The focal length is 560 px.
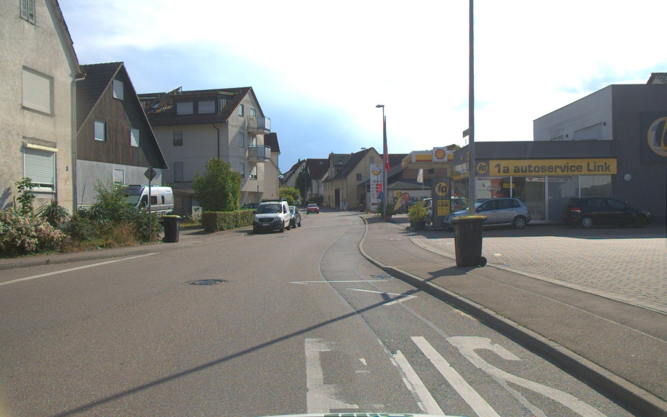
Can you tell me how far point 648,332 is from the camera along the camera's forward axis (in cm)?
597

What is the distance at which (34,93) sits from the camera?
2016 cm

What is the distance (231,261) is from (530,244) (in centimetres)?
894

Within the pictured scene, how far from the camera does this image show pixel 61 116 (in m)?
21.6

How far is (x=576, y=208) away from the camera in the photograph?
27043 millimetres

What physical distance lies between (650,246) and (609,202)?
13.6 metres

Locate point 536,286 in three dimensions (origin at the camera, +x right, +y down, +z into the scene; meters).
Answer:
(3.23, 1.26, 9.19)

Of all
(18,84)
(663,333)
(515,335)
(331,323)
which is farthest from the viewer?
(18,84)

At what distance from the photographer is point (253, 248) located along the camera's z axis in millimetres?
19520

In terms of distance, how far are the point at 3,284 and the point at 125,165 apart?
90.3 ft

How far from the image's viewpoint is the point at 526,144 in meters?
29.4

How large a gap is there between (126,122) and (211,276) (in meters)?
28.6

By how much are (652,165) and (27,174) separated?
28.9 metres

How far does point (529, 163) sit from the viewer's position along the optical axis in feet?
95.7

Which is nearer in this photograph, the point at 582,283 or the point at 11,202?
the point at 582,283

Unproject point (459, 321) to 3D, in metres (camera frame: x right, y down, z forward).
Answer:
(1.55, 1.43, 7.23)

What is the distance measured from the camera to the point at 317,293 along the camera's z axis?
373 inches

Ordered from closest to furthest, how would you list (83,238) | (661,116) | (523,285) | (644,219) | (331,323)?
(331,323) < (523,285) < (83,238) < (644,219) < (661,116)

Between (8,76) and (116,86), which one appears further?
(116,86)

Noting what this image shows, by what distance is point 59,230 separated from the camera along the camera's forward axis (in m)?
17.1

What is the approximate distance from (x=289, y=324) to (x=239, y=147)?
155 ft

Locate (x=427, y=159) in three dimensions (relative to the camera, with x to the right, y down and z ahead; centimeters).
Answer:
(759, -374, 4797)

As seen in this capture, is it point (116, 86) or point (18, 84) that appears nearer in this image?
point (18, 84)
